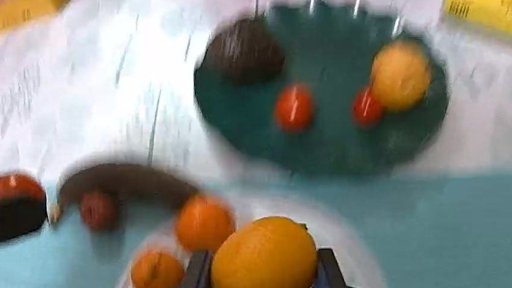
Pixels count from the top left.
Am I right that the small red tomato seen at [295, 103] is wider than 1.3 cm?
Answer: yes
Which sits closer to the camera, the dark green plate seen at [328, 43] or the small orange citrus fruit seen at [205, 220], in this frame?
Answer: the small orange citrus fruit
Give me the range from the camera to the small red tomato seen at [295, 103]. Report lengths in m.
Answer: roughly 0.299 m
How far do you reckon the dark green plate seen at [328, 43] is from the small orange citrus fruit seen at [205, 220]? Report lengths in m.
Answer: roughly 0.238 m
